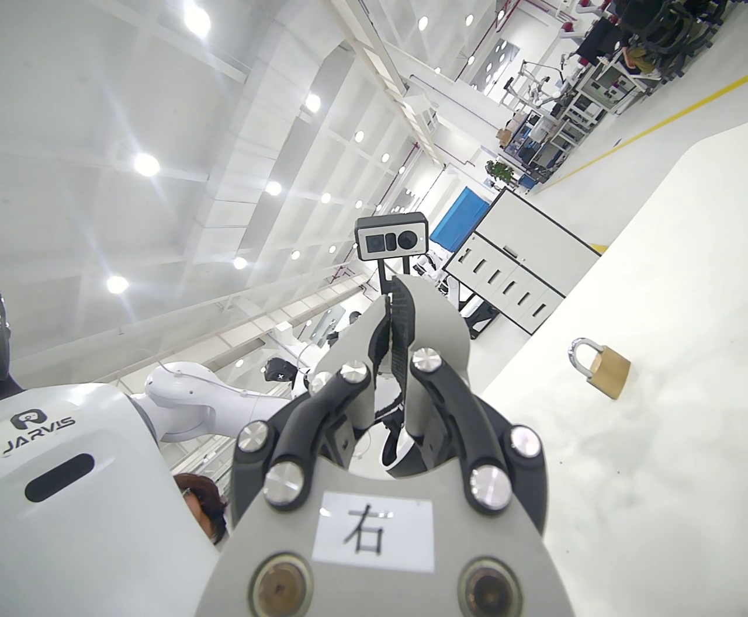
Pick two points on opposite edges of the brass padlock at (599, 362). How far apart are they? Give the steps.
True size: about 4.2 cm
Opposite edges: (587, 381), (609, 348)
Size in pixels = sqrt((609 - 587)^2 + (381 - 348)^2) = 40 px
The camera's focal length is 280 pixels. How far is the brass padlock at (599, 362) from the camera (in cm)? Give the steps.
Depth = focal length * true size / size in pixels = 280 * 4.2 / 40 = 29.4 cm
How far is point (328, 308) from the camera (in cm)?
734.8
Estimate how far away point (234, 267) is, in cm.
501.2
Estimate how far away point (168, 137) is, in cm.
297.9
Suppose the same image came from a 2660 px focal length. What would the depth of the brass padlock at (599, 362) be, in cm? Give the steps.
Depth = focal length * true size / size in pixels = 2660 * 4.2 / 40 = 279.3 cm
